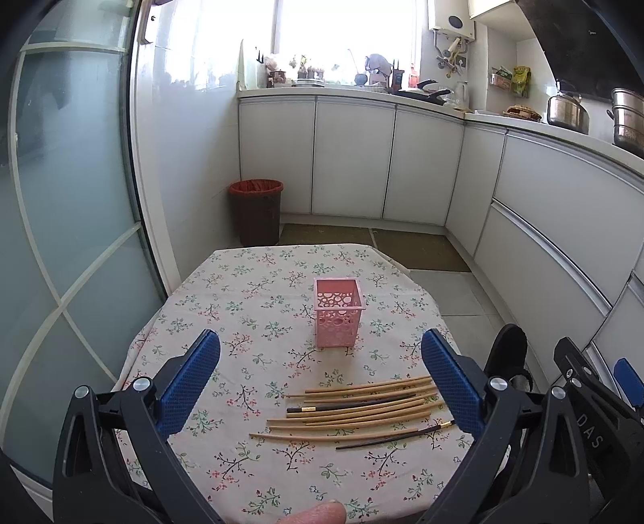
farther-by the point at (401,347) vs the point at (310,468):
18.4 cm
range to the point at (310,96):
102.5 cm
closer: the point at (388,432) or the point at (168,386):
the point at (168,386)
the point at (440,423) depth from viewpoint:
29.2 cm
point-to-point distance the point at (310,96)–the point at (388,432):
130.5 cm
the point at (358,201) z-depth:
133.5 cm
